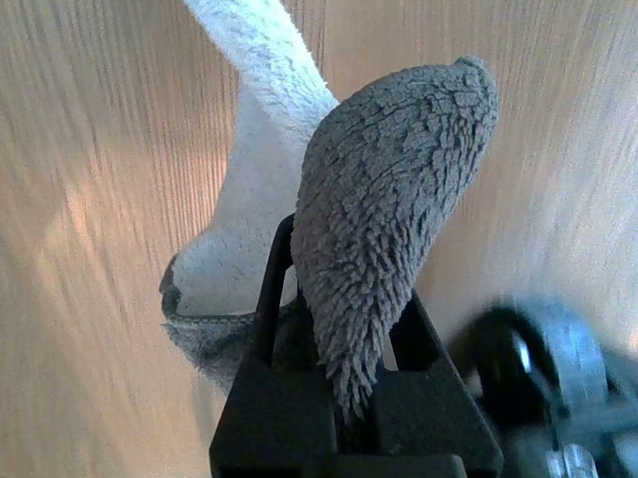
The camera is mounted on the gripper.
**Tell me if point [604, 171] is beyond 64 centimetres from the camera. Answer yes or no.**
no

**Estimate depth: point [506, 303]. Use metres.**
0.508 metres from the camera.

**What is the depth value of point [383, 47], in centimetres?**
Somewhere near 33.7 centimetres.

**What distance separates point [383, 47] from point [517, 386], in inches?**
Approximately 13.1 inches.

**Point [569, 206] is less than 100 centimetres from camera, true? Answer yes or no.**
yes

